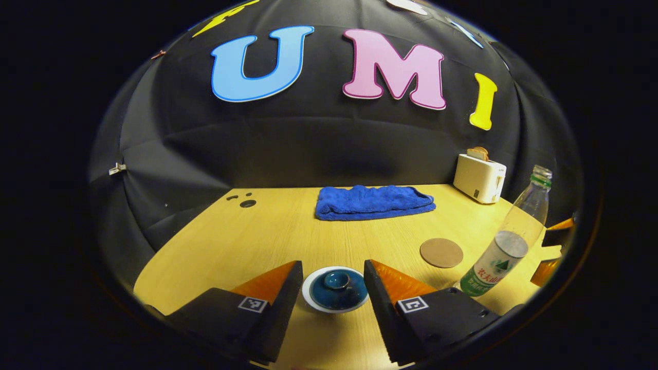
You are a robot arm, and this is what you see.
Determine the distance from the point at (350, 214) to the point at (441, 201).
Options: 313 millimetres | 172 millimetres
313 millimetres
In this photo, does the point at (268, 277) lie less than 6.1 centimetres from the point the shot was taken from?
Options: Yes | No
No
